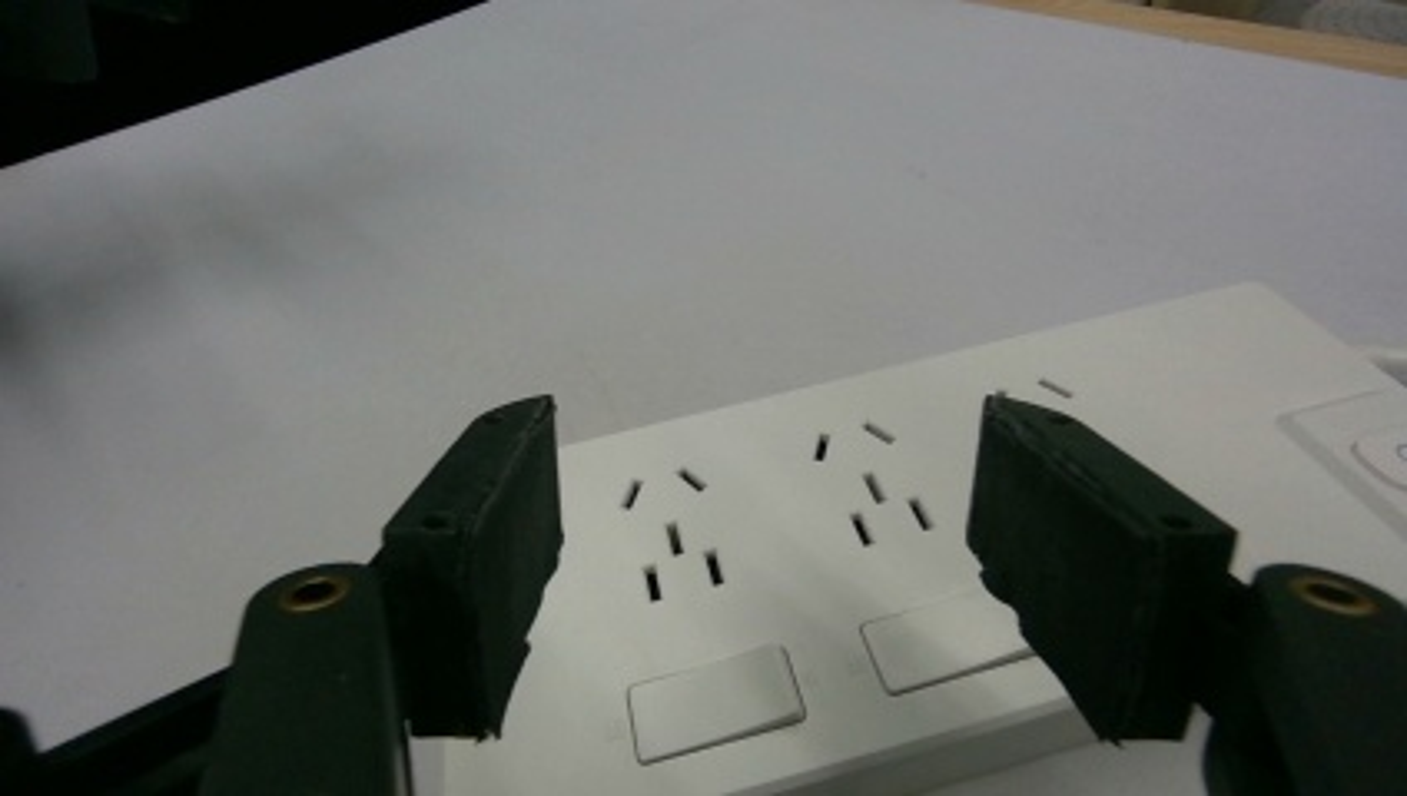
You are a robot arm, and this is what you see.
(1) What is the longest measurement of the switch at pixel (725, 701)? A rough figure will do.
Solution: 3 centimeters
